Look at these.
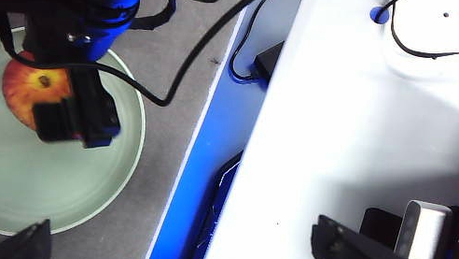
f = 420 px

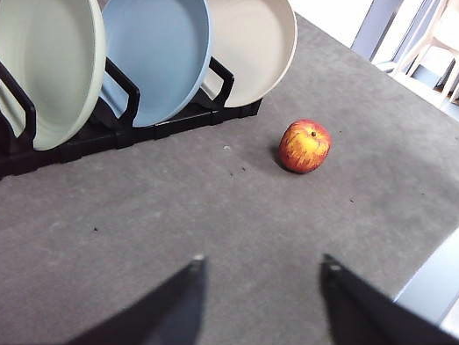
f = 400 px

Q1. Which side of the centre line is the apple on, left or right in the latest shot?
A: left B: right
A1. B

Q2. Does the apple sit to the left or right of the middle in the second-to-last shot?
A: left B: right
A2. A

